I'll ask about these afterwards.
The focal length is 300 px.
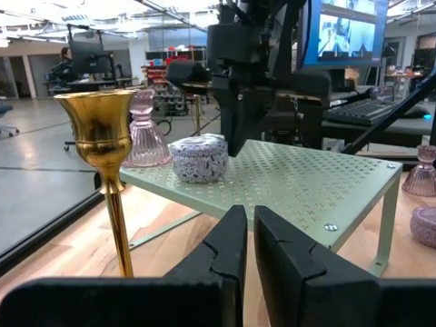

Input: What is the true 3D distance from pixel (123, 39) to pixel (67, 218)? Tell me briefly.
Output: Approximately 448 centimeters.
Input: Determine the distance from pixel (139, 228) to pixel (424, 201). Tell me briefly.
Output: My estimate is 52 centimeters.
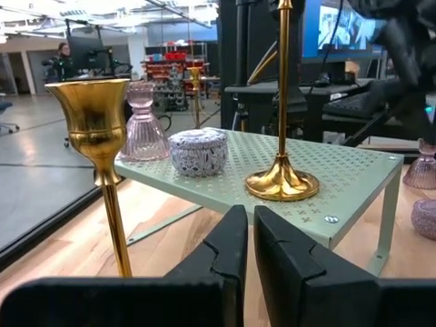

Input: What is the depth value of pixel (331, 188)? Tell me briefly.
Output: The depth is 26 centimeters.
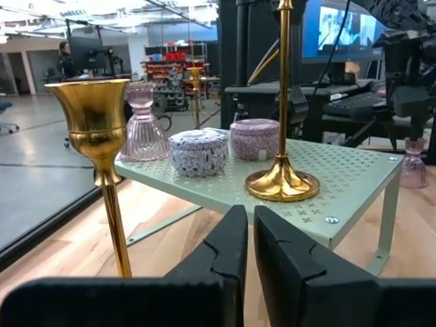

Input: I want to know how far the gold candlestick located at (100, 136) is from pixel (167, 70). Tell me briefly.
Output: Somewhere around 425 centimeters.
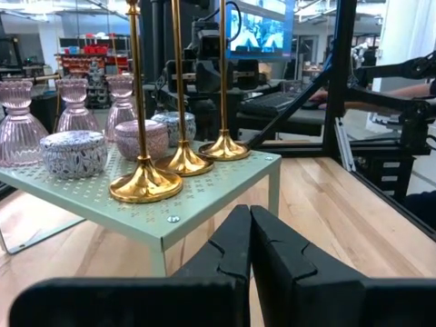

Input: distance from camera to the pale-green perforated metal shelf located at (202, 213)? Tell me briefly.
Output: Roughly 24 centimeters from the viewpoint.
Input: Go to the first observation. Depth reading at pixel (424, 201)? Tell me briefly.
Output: Close to 54 centimeters.
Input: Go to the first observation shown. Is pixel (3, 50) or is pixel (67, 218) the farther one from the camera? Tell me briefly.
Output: That's pixel (3, 50).
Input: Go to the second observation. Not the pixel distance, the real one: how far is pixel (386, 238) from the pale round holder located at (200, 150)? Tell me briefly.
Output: That's roughly 26 centimeters.
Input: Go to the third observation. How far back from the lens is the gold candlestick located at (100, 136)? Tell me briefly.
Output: About 13 centimeters from the camera.
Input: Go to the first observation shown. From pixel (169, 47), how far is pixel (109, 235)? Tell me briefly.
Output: The distance is about 447 centimeters.
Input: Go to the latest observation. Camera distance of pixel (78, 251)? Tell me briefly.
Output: Estimated at 40 centimeters.
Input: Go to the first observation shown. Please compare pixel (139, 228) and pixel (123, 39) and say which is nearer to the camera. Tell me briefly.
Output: The nearer one is pixel (139, 228).
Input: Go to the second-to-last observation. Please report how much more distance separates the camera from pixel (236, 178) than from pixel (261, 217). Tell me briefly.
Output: Roughly 20 centimeters farther from the camera.
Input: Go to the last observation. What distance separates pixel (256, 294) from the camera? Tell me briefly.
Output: Estimated at 31 centimeters.
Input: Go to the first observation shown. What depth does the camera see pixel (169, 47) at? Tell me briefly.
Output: Around 450 centimeters.
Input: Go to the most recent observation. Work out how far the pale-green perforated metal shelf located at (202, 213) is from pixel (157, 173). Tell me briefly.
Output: roughly 6 centimeters
